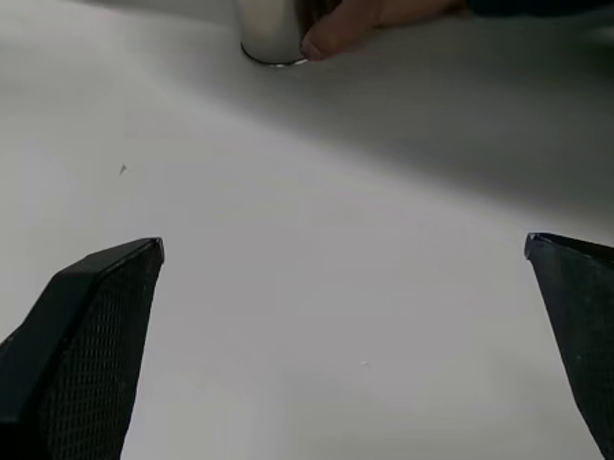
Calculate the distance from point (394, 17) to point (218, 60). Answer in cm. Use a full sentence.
The Euclidean distance from point (394, 17) to point (218, 60) measures 11.1 cm.
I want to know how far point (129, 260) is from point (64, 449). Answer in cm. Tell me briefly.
Straight-line distance, point (129, 260) to point (64, 449): 3.2 cm.
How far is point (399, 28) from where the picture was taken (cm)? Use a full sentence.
Point (399, 28) sits 32.7 cm from the camera.
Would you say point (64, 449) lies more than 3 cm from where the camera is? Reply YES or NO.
YES
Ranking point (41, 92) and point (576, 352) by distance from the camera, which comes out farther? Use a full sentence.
Of point (41, 92) and point (576, 352), the more distant from the viewpoint is point (41, 92).
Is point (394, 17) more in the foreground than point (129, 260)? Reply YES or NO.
NO
